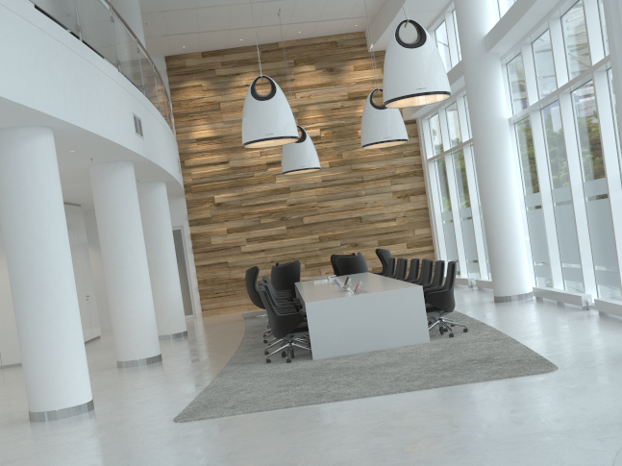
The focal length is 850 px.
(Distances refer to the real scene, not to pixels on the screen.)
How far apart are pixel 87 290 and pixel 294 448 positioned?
14.1 m

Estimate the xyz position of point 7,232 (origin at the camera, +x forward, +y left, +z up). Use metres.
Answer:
(9.18, 3.19, 0.01)

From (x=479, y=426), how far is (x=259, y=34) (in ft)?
53.8

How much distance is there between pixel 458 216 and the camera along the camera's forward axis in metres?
20.1

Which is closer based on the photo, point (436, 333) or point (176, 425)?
point (176, 425)

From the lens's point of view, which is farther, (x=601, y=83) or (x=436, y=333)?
(x=436, y=333)

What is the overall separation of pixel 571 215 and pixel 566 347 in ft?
14.8

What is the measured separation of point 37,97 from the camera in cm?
846

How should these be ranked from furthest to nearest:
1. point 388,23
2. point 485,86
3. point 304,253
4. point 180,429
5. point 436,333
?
point 304,253, point 388,23, point 485,86, point 436,333, point 180,429

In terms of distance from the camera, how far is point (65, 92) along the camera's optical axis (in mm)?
9331

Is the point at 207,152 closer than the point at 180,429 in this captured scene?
No

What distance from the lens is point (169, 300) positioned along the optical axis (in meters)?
16.8

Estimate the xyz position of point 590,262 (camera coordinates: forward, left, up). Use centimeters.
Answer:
(1221, -408, -43)

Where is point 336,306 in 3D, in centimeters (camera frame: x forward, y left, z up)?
(1067, -33, -92)

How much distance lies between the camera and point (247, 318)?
19.1m

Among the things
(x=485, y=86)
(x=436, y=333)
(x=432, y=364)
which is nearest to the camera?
(x=432, y=364)

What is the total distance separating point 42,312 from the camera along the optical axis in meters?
9.10

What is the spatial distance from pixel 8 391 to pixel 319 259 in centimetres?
1088

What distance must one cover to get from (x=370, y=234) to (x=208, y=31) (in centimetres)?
642

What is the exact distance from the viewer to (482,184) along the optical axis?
14.7 meters

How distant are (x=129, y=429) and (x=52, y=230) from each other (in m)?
2.48

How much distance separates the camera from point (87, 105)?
10.1 meters

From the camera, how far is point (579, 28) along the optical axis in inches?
453
